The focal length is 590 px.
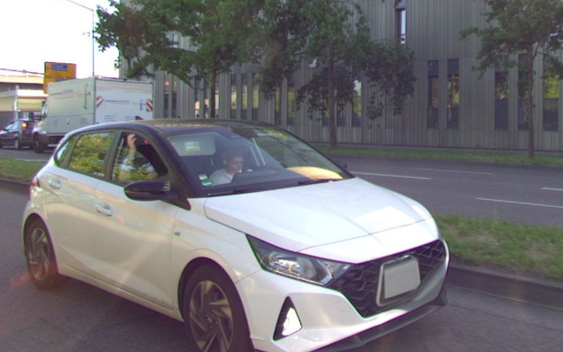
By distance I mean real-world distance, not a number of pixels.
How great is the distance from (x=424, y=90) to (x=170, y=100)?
2628cm

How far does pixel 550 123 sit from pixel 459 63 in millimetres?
5859

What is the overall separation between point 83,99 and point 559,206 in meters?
18.6

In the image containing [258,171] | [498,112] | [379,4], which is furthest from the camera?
[379,4]

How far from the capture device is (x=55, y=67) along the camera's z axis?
5138 cm

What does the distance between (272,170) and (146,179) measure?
4.31 ft

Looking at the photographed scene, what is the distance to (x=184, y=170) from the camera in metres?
6.26

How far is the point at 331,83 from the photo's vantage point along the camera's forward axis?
27.2 meters

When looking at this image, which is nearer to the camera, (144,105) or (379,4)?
(144,105)

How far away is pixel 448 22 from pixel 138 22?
2058 cm

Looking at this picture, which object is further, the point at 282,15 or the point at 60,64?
the point at 60,64

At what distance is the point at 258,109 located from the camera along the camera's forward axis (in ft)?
139

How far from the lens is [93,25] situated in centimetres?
4117

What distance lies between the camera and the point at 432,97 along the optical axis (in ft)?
104

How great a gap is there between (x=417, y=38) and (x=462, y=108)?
15.8 ft

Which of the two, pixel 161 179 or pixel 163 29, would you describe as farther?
pixel 163 29

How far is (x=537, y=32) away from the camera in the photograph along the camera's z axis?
18460mm

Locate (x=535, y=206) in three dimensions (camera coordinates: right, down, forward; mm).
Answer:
(4125, 500, 9232)

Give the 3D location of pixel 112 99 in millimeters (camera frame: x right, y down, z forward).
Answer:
(-6170, -2825, 22888)

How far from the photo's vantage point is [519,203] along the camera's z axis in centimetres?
966

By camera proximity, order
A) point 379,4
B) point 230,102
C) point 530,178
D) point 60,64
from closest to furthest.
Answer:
point 530,178, point 379,4, point 230,102, point 60,64

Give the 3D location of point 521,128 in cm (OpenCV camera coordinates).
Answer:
(1161, -214, 2725)

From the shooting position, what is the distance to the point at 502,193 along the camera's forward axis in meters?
11.3
